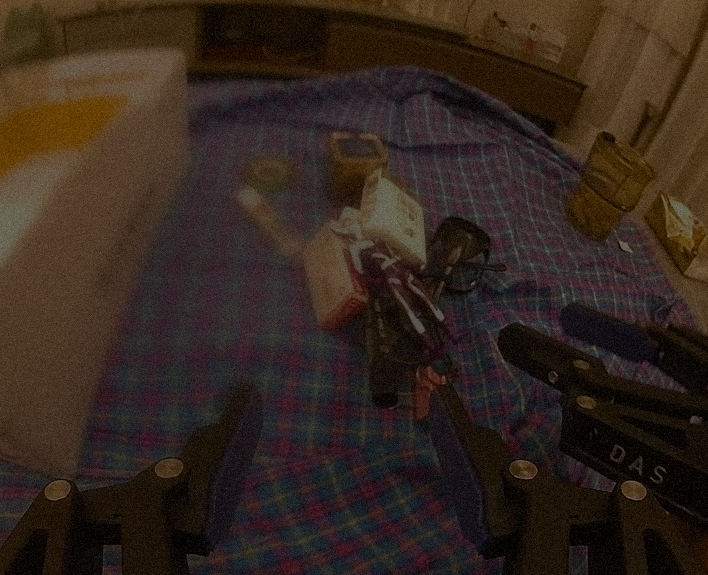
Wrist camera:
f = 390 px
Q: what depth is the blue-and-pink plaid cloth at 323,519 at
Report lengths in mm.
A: Around 170 millimetres
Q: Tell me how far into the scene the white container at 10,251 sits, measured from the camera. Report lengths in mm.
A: Around 102 millimetres
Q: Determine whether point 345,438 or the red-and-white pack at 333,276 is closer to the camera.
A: Point 345,438
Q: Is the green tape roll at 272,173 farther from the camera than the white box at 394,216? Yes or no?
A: Yes
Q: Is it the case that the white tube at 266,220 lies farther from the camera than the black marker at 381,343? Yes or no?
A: Yes
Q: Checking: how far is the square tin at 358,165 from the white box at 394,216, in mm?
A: Around 63 millimetres
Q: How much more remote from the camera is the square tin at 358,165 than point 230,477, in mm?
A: Around 240 millimetres
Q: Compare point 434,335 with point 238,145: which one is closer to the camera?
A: Point 434,335
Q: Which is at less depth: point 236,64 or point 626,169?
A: Point 626,169
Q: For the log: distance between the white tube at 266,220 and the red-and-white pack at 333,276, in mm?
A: Around 84 millimetres
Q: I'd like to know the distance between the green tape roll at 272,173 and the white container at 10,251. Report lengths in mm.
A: Around 269 millimetres
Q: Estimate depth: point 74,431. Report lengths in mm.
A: Around 160 millimetres
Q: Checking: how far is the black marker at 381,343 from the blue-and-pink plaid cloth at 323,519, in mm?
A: Around 107 millimetres
